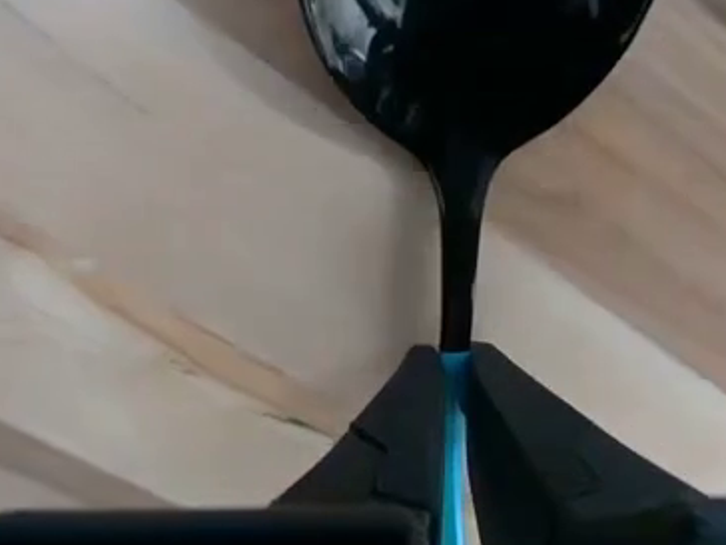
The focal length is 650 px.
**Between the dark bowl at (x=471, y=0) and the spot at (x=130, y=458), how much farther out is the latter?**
5.9 cm

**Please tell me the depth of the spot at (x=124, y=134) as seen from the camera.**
10.2 cm

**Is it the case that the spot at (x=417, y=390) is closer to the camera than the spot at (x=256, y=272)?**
yes

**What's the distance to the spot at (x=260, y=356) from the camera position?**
12.3 cm

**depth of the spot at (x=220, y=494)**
14.4 cm

